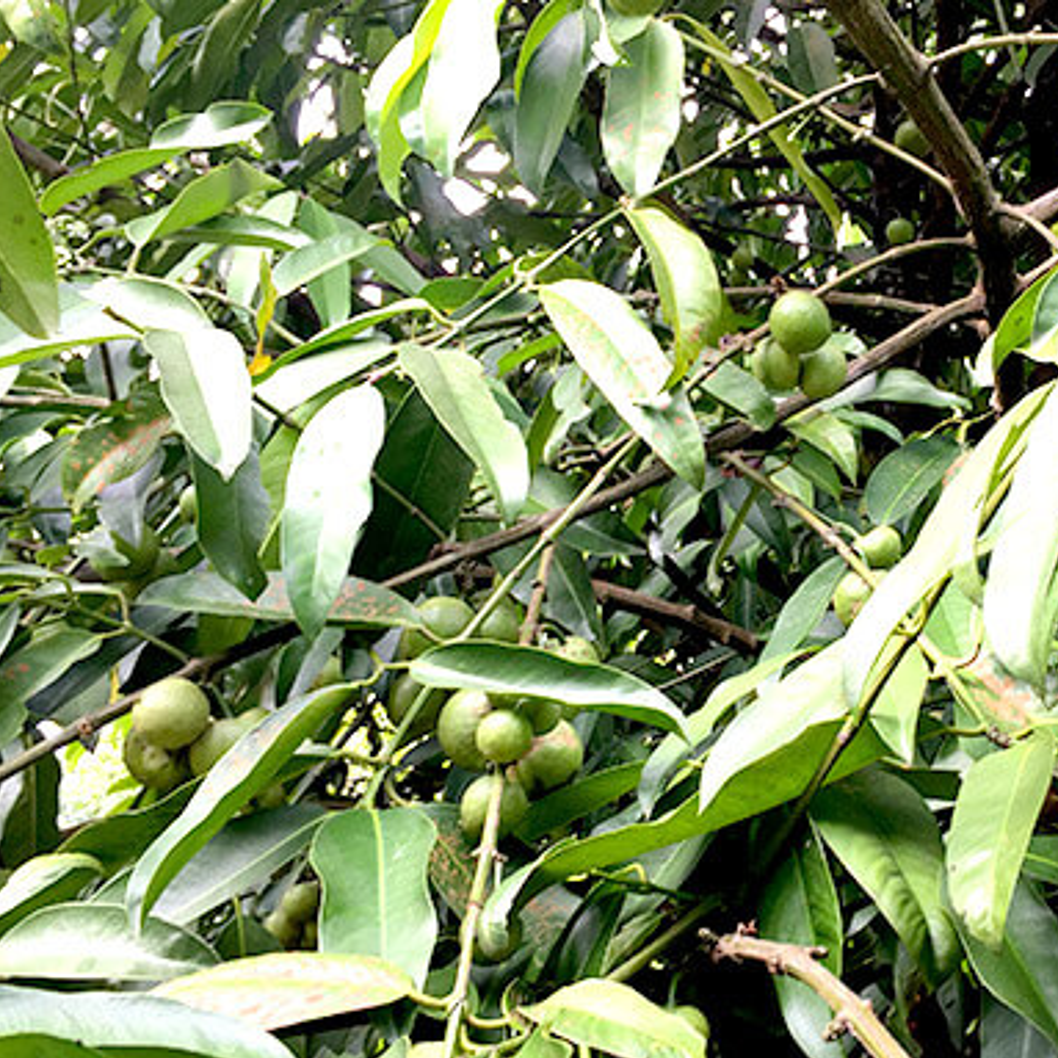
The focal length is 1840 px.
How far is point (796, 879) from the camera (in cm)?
64.2
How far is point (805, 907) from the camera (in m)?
0.634
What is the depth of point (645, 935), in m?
0.672
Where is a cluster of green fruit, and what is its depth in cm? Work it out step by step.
Location: (180, 736)
Opposite edges: (122, 758), (261, 708)
Size in the image = √((261 − 122)² + (758 − 708)²) = 148 px
Real size ≈ 6.0 cm
Depth = focal length × real size / size in the image = 1840 × 6.0 / 148 = 74.6 cm
